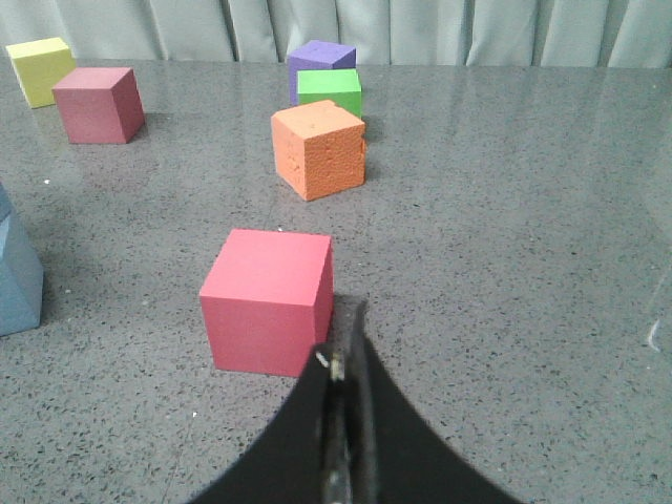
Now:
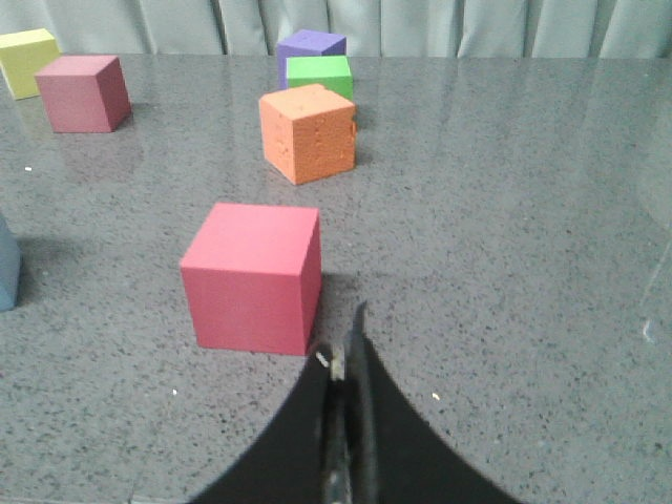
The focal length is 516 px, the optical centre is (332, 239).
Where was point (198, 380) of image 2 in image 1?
[217, 403]
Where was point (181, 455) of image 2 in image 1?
[201, 477]
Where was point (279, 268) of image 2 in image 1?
[294, 298]
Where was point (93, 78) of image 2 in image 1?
[109, 91]
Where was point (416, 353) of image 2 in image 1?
[424, 378]
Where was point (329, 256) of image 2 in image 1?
[339, 276]
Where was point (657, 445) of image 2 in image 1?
[653, 476]
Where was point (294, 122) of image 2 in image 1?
[306, 141]
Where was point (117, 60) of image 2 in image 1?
[131, 72]
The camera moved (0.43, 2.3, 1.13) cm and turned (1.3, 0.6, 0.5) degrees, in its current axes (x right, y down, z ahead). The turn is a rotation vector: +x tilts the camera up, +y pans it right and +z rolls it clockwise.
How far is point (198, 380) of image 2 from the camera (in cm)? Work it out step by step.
Match in image 1: (217, 403)
Lens distortion: small
Corrected for the turn = (217, 403) rotated by (-1.3, -0.6, -0.5) degrees = (212, 417)
Shift in y = 417 - 380 = 37 px
Pixels from centre = 417 - 239 = 178 px
Depth = (focal length * move down - pixels from centre * move ahead) / shift = (516 * 2.3 - 178 * 1.13) / 37 = (1186.8 - 201.14) / 37 = 985.66 / 37 = 26.6 cm
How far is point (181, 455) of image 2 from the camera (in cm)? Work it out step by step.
Match in image 1: (201, 477)
Lens distortion: small
Corrected for the turn = (201, 477) rotated by (-1.3, -0.6, -0.5) degrees = (196, 493)
Shift in y = 493 - 455 = 38 px
Pixels from centre = 493 - 239 = 254 px
Depth = (focal length * move down - pixels from centre * move ahead) / shift = (516 * 2.3 - 254 * 1.13) / 38 = (1186.8 - 287.02) / 38 = 899.78 / 38 = 23.7 cm
